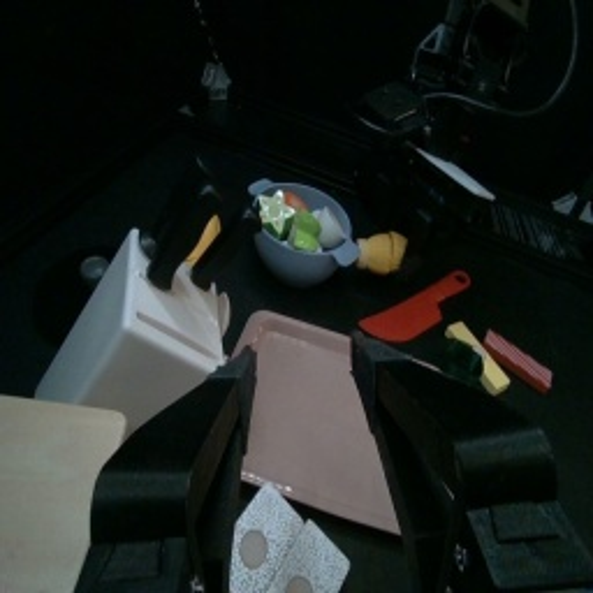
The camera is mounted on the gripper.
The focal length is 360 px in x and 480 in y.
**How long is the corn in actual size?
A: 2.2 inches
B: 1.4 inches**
A

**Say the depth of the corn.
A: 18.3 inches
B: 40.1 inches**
A

